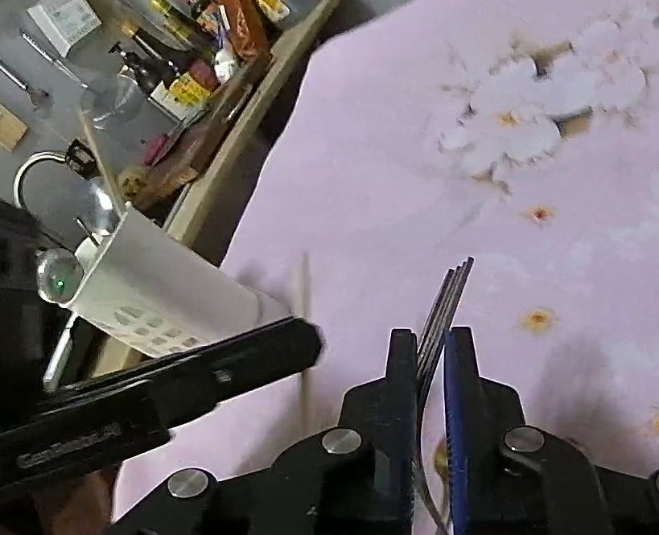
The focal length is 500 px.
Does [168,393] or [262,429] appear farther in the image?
[262,429]

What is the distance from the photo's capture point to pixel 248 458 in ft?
0.902

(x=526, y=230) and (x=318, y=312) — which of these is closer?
(x=526, y=230)

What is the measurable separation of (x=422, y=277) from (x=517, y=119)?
106 millimetres

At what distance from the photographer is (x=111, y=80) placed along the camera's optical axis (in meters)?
1.045

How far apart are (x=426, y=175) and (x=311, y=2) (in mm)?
694

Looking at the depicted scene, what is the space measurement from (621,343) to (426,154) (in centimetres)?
19.1

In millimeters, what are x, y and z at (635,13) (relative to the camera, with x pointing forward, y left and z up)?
(216, -171, 145)

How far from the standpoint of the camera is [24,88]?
0.917m

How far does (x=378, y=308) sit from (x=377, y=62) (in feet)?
0.914

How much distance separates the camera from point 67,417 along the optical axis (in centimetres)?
11.4

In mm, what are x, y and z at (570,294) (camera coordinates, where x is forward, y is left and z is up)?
(171, -90, -12)

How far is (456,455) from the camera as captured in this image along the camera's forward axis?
81 mm

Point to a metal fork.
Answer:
(449, 298)

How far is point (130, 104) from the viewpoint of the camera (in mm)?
1060

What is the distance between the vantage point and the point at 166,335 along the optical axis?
0.306 metres

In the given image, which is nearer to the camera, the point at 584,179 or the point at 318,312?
the point at 584,179

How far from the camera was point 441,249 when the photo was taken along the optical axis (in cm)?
24.1
